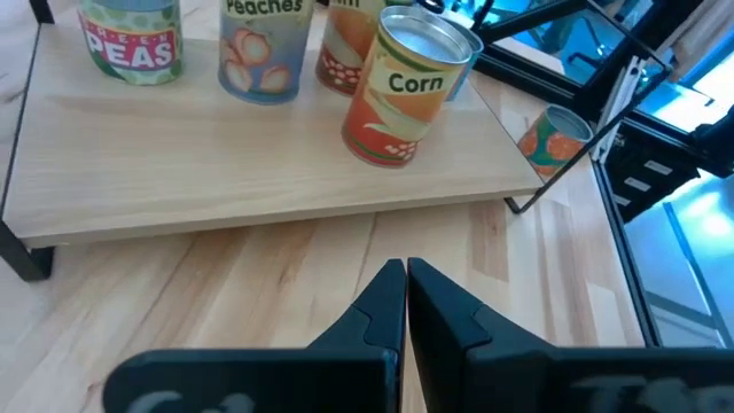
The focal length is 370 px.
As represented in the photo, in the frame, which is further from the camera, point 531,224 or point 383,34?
point 531,224

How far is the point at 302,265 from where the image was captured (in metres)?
0.278

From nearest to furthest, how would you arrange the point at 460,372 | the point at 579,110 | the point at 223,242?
1. the point at 460,372
2. the point at 223,242
3. the point at 579,110

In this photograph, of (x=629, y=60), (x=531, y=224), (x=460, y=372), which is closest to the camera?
(x=460, y=372)

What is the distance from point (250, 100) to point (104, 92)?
0.100 metres

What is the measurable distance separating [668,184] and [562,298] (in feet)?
1.521

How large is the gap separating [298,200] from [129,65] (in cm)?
15.6

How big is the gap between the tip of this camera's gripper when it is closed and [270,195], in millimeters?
167

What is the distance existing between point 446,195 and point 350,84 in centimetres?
13.4

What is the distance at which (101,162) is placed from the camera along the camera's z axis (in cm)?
22.9

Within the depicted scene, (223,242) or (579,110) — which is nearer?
(223,242)

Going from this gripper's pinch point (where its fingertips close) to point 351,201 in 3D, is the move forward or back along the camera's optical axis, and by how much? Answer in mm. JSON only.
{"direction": "forward", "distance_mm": 165}

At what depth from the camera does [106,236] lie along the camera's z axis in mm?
209

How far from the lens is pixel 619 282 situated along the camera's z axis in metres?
0.379

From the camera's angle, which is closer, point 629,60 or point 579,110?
point 629,60

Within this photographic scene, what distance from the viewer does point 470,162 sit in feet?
1.148

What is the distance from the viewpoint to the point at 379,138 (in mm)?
284

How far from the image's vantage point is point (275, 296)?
0.258 m

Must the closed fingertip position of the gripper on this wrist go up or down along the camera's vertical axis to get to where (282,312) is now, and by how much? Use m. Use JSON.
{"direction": "down", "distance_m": 0.051}

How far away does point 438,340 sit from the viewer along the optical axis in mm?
72

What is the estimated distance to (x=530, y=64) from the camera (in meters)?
0.603

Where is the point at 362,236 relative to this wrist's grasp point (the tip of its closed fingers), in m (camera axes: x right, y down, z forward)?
(-0.017, 0.003, 0.203)

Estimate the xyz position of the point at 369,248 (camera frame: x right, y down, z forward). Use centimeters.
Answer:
(-0.1, 3.2, 30.8)

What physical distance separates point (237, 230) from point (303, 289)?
68 millimetres

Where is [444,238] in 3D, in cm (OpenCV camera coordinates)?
(6.8, 2.6, 34.2)

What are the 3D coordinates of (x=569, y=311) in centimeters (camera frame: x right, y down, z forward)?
(18.0, 9.2, 33.4)

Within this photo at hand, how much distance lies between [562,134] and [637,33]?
0.762 ft
